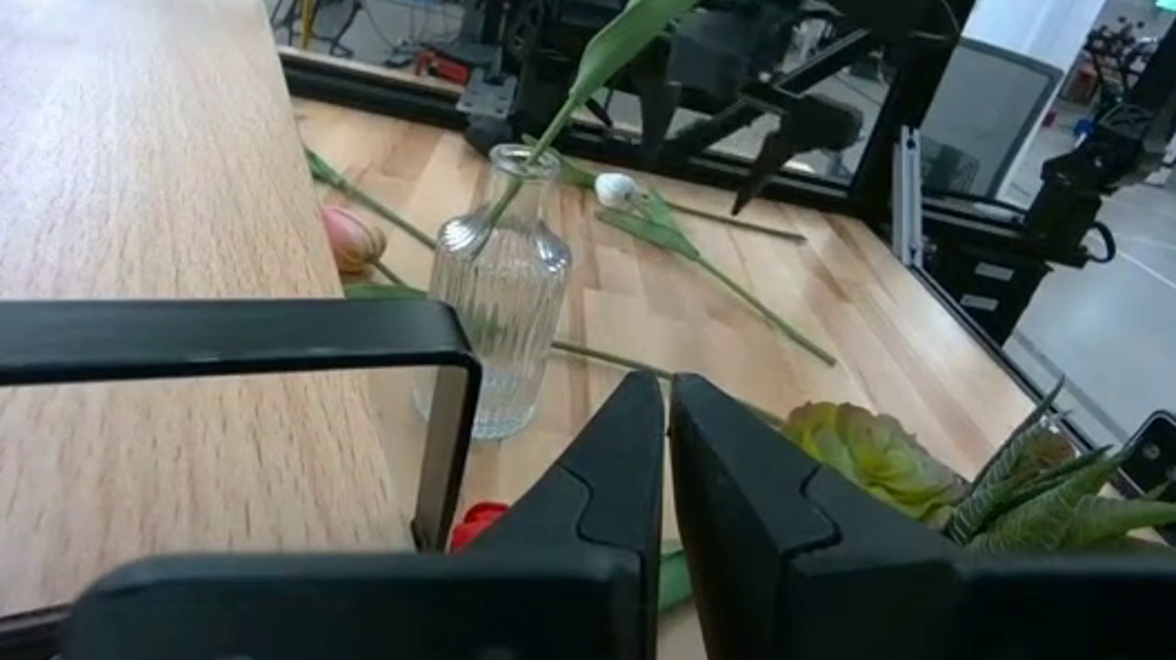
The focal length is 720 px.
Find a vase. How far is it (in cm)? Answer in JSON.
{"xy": [499, 261], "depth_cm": 32.8}
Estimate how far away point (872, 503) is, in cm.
6.5
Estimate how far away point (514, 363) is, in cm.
34.2
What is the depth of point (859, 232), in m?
0.809
